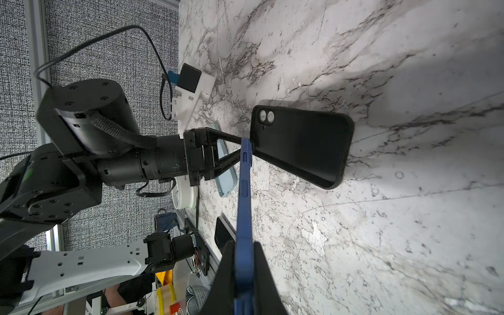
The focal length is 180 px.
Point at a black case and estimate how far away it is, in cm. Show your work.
Pixel: (305, 141)
Edges: (295, 174), (304, 110)
Span in the image = √((304 - 295)² + (174 - 110)²) = 65 px
Actual span ≈ 7.3 cm
Depth = focal length × actual span / span in the image = 180 × 7.3 / 65 = 20.2 cm
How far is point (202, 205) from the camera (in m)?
0.502
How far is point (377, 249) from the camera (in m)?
0.154
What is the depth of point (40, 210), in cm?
19.3
